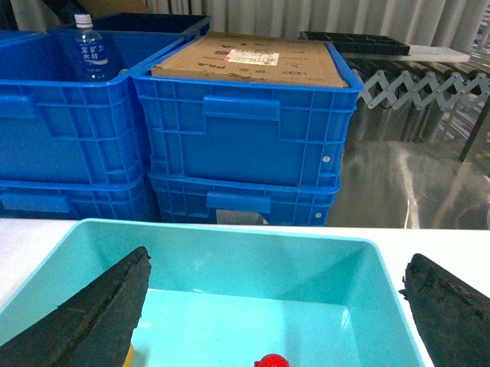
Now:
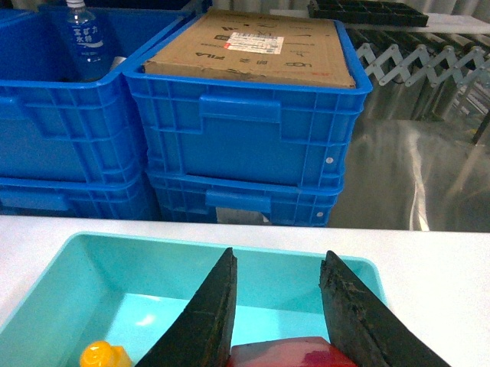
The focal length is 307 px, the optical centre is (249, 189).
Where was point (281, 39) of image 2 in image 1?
[276, 54]
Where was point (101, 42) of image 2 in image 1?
[106, 60]
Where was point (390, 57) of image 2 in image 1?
[377, 82]
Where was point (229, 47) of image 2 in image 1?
[229, 59]
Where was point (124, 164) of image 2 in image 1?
[128, 164]
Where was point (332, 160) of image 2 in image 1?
[329, 158]
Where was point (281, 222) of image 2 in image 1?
[280, 224]
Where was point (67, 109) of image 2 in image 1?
[77, 108]
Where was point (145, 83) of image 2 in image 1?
[151, 85]
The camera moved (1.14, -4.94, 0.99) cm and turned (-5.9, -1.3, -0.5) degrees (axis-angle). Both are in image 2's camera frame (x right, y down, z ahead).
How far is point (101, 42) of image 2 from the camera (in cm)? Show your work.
In image 1: (106, 60)
Lens distortion: small
Without the rotation = (106, 60) rotated by (5.9, 1.3, 0.5) degrees = (109, 21)
Parallax in y = 21 - 42 = -21 px
Pixels from centre = 21 - 189 = -168 px
Depth = (focal length × move down - pixels from centre × move ahead) / parallax = (307 × (-4.94) - (-168) × 0.99) / (-21) = (-1516.58 - (-166.32)) / (-21) = -1350.26 / (-21) = 64.3 cm
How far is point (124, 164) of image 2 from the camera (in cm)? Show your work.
In image 1: (128, 164)
Lens distortion: small
Without the rotation = (128, 164) rotated by (5.9, 1.3, 0.5) degrees = (135, 131)
Parallax in y = 131 - 164 = -33 px
Pixels from centre = 131 - 189 = -58 px
Depth = (focal length × move down - pixels from centre × move ahead) / parallax = (307 × (-4.94) - (-58) × 0.99) / (-33) = (-1516.58 - (-57.42)) / (-33) = -1459.16 / (-33) = 44.2 cm
